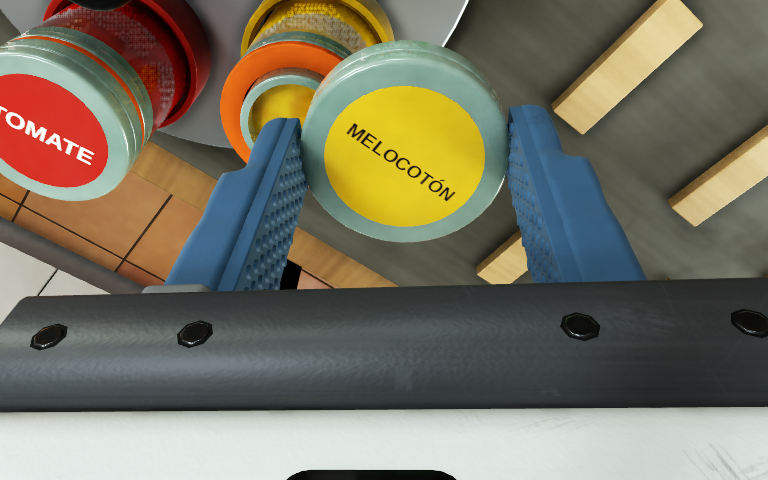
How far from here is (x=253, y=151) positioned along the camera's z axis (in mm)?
143

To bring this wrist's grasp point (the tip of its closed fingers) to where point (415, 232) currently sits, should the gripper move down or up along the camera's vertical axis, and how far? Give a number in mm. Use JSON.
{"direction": "down", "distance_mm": 26}

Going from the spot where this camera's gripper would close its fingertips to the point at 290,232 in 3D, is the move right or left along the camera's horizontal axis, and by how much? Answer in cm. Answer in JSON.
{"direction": "left", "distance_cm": 3.0}

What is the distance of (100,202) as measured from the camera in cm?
147.1

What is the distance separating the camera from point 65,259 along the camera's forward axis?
155.3 cm

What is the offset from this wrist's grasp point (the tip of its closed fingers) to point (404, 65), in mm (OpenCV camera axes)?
(-1, -15, -25)

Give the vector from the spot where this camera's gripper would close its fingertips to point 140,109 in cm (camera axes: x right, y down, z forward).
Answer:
(-9.6, -2.0, 4.6)

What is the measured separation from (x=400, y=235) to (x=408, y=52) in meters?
0.06

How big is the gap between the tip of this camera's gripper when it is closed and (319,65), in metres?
0.05

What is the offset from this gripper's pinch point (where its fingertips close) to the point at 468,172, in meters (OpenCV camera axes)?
(0.017, 0.009, -0.007)

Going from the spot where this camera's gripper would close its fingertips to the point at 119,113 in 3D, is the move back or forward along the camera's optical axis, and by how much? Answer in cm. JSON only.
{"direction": "forward", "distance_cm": 3.1}

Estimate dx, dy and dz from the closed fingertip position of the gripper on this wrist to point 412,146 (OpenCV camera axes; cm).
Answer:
(0.2, 0.3, -1.1)

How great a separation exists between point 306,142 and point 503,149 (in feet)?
0.17

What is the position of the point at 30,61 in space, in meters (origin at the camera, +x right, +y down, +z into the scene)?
(-0.114, -0.057, 0.179)

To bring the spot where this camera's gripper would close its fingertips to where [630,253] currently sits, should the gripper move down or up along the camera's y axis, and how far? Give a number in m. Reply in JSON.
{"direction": "down", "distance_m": 0.030}

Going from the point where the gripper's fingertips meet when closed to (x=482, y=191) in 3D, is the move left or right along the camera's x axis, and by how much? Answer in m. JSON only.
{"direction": "right", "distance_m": 0.022}

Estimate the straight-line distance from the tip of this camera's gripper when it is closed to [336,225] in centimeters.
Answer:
18.3

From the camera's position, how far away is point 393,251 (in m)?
0.35

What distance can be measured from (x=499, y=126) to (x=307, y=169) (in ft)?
0.18

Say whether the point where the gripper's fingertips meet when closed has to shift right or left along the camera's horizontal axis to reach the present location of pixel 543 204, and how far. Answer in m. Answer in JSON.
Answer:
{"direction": "right", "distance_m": 0.027}
